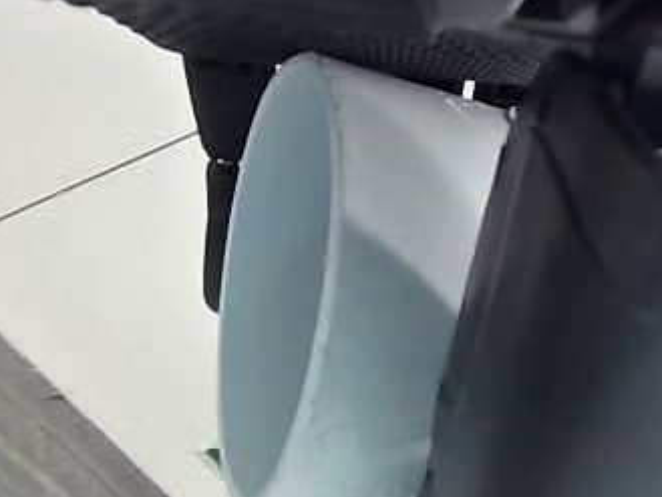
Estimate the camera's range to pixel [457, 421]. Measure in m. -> 0.074 m
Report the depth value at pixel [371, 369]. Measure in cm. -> 8.8 cm
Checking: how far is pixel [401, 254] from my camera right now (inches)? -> 3.4 in
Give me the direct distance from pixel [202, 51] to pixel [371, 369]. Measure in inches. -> 2.8 in
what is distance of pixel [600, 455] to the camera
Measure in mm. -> 58 mm
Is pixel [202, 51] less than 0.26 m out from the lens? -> yep
